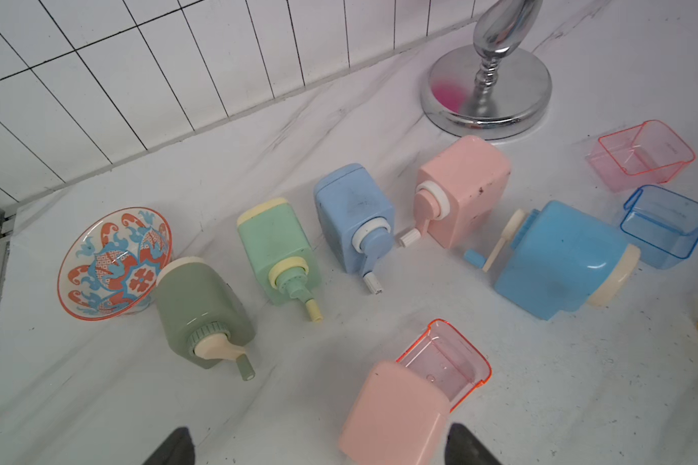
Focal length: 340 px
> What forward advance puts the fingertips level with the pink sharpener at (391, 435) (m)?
The pink sharpener at (391, 435): 0.07 m.
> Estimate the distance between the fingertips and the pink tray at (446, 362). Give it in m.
I'd put it at 0.23 m.
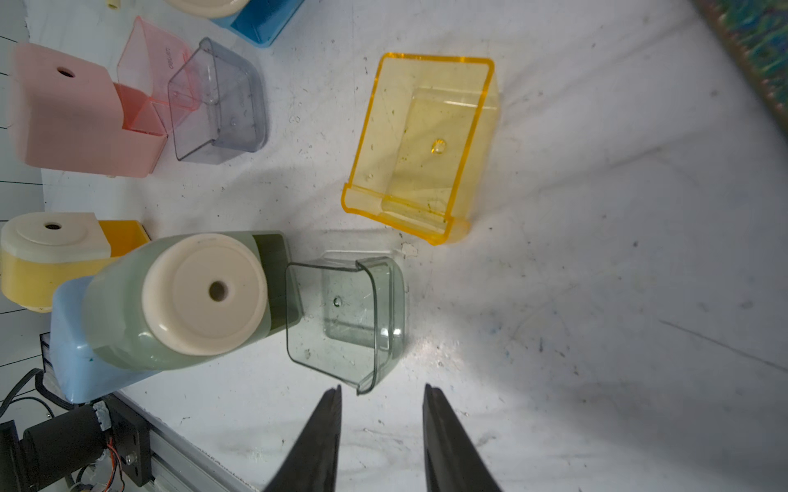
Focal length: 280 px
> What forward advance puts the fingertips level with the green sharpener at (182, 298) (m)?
The green sharpener at (182, 298): 0.03 m.
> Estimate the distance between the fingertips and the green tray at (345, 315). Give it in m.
I'd put it at 0.07 m.
